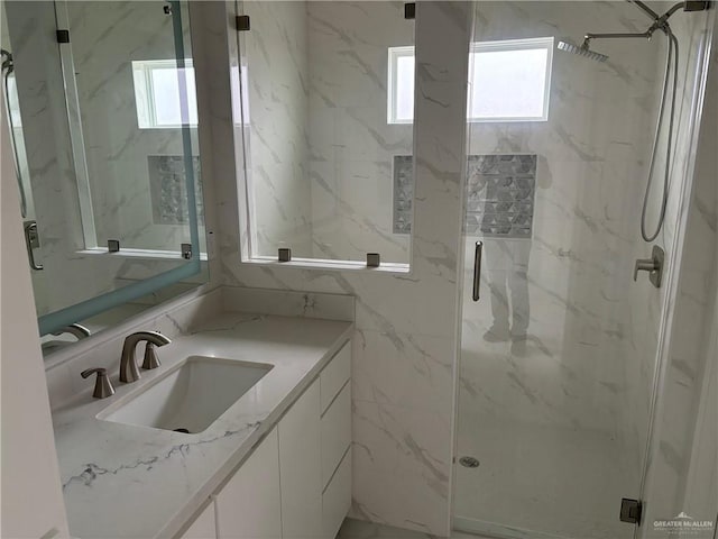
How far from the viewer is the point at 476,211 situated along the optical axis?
2053 mm

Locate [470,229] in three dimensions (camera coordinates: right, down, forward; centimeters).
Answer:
(45, -16, 207)

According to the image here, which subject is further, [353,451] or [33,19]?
[353,451]

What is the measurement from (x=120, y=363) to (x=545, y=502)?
1794 millimetres

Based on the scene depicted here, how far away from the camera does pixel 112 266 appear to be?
1489 millimetres

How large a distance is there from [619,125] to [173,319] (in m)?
1.90

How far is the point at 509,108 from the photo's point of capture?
6.76 feet

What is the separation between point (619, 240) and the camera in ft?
7.16

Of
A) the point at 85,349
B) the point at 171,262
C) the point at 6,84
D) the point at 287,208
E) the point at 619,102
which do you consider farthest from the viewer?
the point at 287,208

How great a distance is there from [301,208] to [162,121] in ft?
3.37

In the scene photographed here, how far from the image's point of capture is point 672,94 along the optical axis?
1867 mm

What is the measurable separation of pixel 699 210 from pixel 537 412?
1.20 metres

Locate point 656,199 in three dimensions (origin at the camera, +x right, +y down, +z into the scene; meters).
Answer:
(1.17, -0.28, 2.00)

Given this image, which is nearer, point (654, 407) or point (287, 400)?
point (287, 400)

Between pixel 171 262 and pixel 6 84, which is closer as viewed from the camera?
pixel 6 84

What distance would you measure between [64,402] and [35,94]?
763 mm

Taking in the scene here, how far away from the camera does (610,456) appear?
2.20 meters

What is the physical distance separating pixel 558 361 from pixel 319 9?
2087 millimetres

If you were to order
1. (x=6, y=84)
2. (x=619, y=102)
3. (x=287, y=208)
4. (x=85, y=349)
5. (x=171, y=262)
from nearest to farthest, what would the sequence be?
(x=6, y=84) → (x=85, y=349) → (x=171, y=262) → (x=619, y=102) → (x=287, y=208)

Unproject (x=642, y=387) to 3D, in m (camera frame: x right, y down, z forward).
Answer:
(1.12, 0.47, 2.00)

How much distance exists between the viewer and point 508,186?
211 cm

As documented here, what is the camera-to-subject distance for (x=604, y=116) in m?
2.09

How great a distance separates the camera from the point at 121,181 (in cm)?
155
